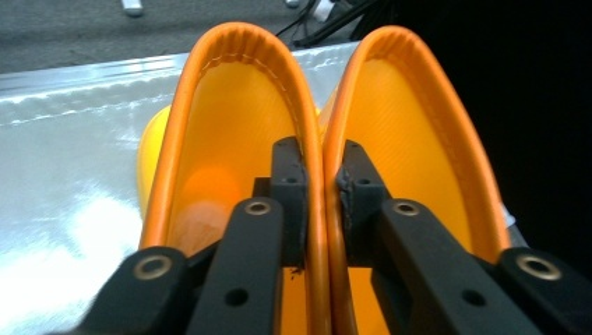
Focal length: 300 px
Operator: distance between the orange rims at [317, 140] and the surface at [31, 258]? (Unit: centimetres) Reply in plain English.
Robot: The segment joining the orange rims at [317, 140] and the surface at [31, 258] has a length of 21.9 cm.
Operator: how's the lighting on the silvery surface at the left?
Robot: bright, with a shiny glare
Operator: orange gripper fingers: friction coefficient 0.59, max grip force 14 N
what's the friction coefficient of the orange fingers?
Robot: 0.59
Operator: Distance from camera to the surface at [511, 271]: does it exceed 4 cm?
Robot: Yep
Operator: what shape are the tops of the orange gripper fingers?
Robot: rounded, like an arch
Operator: The surface at [584, 116]: more than 50 cm from the lens or not?
Robot: Yep
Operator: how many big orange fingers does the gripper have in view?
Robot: there are two orange fingers.
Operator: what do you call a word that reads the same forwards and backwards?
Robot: it's called a palindrome.
Operator: Report the depth value at the orange rims at [317, 140]. (Unit: centimetres) Reply in plain English.
Robot: The orange rims at [317, 140] lie at roughly 10.2 cm from the camera.
